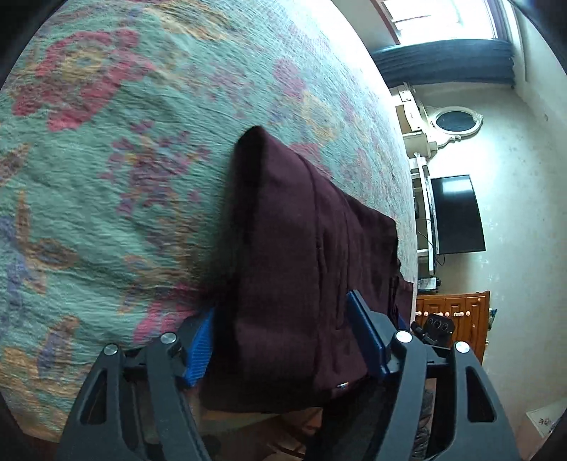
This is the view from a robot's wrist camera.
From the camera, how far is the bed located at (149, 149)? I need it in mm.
73
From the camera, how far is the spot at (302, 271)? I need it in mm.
102
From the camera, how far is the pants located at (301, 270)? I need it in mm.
102
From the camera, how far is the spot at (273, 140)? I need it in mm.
104
